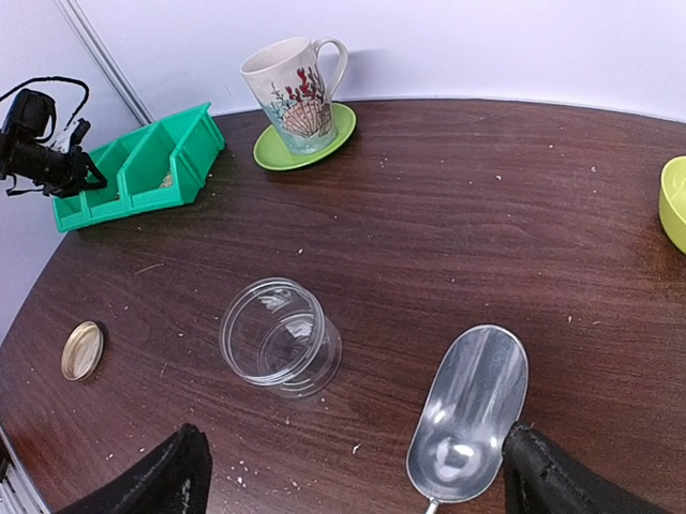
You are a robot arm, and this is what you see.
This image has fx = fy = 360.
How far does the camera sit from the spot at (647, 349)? Depth: 21.3 centimeters.
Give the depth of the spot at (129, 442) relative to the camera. Approximately 29.2 centimeters.
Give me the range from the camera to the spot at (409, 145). Estimated at 43.1 centimeters.
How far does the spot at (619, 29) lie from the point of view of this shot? That's 29.9 centimeters.
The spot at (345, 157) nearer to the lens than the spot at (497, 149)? No
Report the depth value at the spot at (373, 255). The camera is 34.7 centimeters from the spot at (373, 255).
